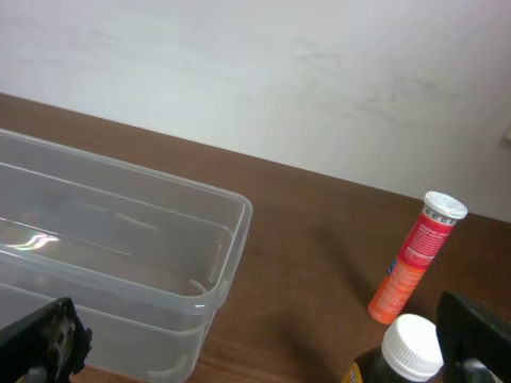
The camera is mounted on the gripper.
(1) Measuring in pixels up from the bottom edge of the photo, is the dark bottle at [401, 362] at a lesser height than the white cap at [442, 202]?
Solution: yes
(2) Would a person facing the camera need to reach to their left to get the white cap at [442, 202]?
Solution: yes
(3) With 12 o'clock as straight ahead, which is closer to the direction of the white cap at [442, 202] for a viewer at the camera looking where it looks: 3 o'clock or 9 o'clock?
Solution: 3 o'clock
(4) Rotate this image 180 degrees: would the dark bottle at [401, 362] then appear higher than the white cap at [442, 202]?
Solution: yes
